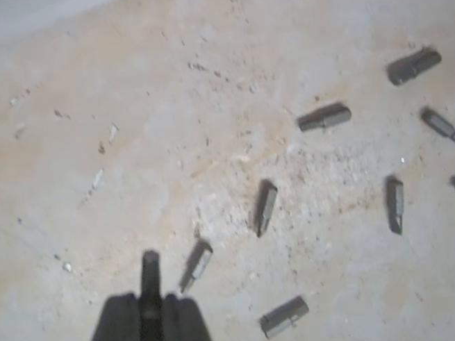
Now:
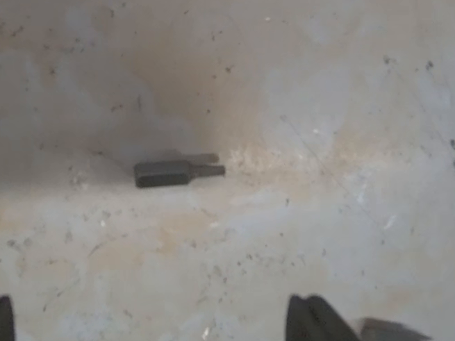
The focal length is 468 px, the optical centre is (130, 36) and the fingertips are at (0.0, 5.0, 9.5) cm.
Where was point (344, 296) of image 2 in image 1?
out of view
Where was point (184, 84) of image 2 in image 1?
out of view
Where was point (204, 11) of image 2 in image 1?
out of view
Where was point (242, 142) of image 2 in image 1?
out of view
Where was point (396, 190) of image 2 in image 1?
[36, 295]
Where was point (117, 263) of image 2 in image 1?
out of view
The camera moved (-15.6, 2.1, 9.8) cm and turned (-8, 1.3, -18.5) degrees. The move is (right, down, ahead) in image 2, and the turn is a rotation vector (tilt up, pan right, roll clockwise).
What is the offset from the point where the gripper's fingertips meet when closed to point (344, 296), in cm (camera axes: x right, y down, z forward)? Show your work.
In image 1: out of view, so can't triangulate
Depth by eye ≈ 14.3 cm
Right of the camera ≈ 6.5 cm
Down from the camera ≈ 7.4 cm
Offset = (right, down, depth) − fingertips = (6.5, 7.4, 14.3) − (0.0, 5.0, 9.5) = (6.5, 2.4, 4.8) cm
If I closed now, would that point be between the fingertips? no
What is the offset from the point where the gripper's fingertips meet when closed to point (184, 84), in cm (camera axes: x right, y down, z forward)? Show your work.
In image 1: out of view, so can't triangulate
Depth by eye ≈ 12.4 cm
Right of the camera = (x − centre x) × depth ÷ focal length = (184 − 130) × 12.4 ÷ 468 = 1.4 cm
Down from the camera = (y − centre y) × depth ÷ focal length = (84 − 36) × 12.4 ÷ 468 = 1.3 cm
Offset = (right, down, depth) − fingertips = (1.4, 1.3, 12.4) − (0.0, 5.0, 9.5) = (1.4, -3.7, 2.9) cm
If I closed now, would that point be between the fingertips? no
